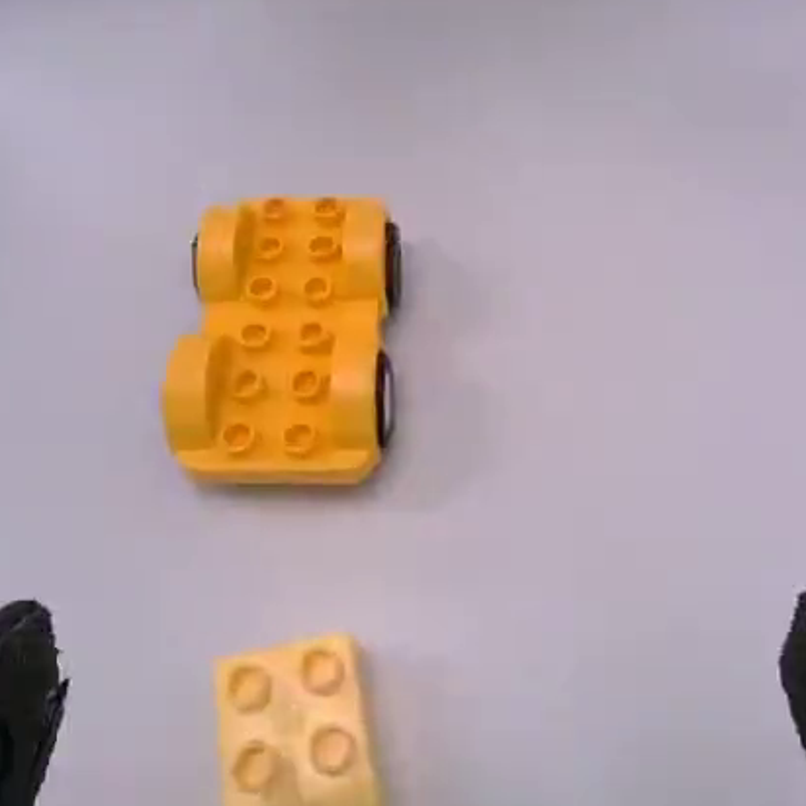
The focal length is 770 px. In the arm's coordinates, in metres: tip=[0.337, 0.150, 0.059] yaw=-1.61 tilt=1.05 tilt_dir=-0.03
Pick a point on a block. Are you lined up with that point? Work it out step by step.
Block: at (296, 752)
Spot straight below the gripper: (435, 751)
Gap right in the picture ≈ -0.030 m
Gap up in the picture ≈ -0.002 m
Picture right, in the arm's axes = (cos(yaw), sin(yaw)) = (cos(-1.61), sin(-1.61)) = (-0.039, -0.999)
Picture up, in the arm's axes = (-sin(yaw), cos(yaw)) = (0.999, -0.039)
Move = gap right × picture right + gap up × picture up = -0.030 × (-0.039, -0.999) + (-0.002) × (0.999, -0.039) = (-0.001, 0.030) m
Goal = tip + move = (0.337, 0.150) + (-0.001, 0.030) = (0.336, 0.180) m
Distance to move = √((-0.001)² + 0.030²) = 0.030 m
Lined up (within 0.02 m)? 0.030 ≥ 0.02, so no
